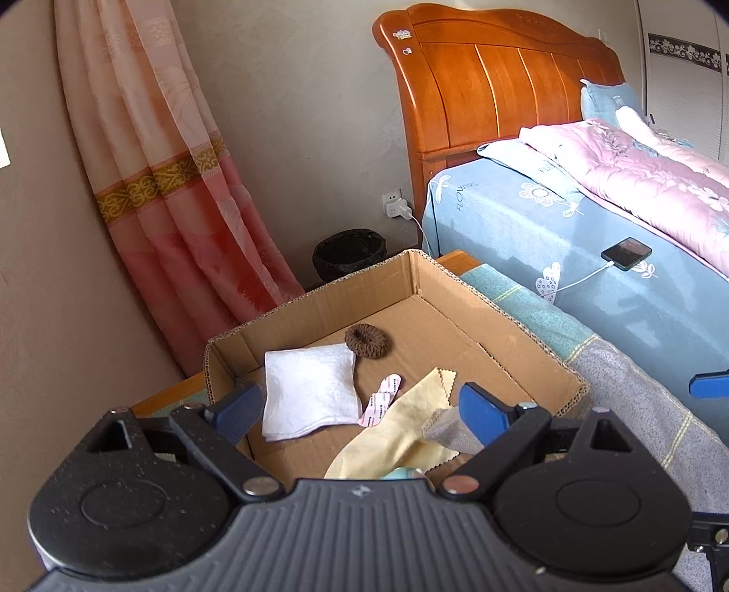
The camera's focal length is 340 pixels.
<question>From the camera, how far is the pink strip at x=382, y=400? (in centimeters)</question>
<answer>Around 28.7 cm.</answer>
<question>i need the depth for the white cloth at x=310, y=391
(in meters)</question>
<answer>Around 0.303 m.</answer>
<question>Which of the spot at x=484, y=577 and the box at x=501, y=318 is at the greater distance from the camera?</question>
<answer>The box at x=501, y=318 is farther.</answer>
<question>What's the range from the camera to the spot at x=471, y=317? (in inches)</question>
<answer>About 12.5 in.</answer>
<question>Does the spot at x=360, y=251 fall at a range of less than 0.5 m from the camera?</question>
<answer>Nope</answer>
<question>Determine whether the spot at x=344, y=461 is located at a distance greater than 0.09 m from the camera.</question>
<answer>Yep</answer>
